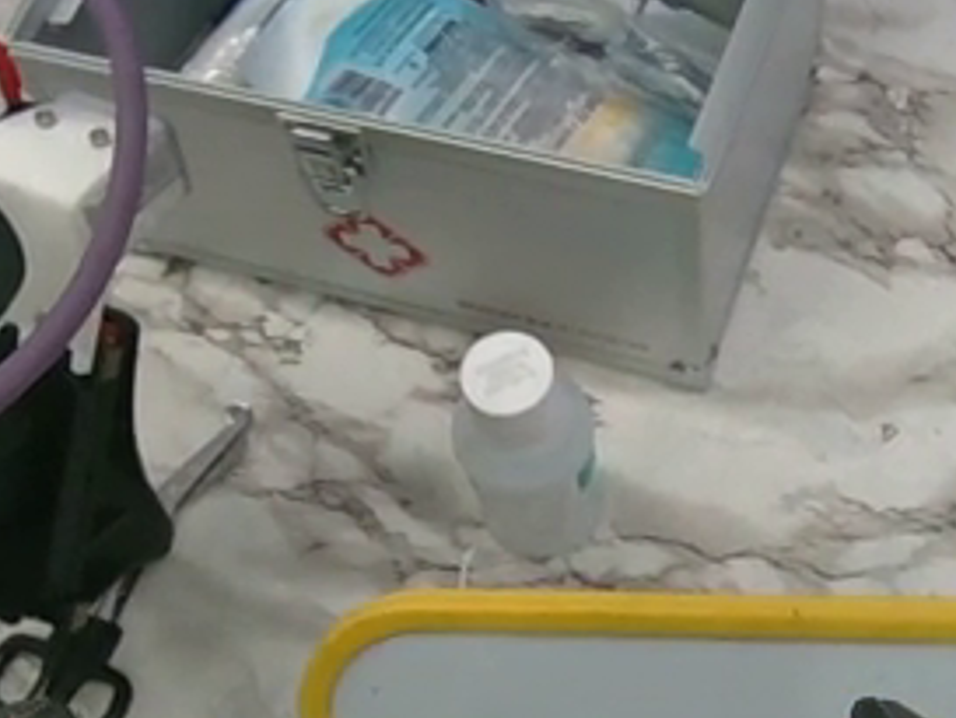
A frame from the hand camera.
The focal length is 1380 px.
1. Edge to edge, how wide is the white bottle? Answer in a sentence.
The white bottle measures 1.7 inches across.
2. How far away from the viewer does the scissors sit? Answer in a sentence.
From the look of it, the scissors are 19.6 inches from the camera.
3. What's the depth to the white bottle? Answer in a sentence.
The white bottle appears at a camera distance of 16.5 inches.
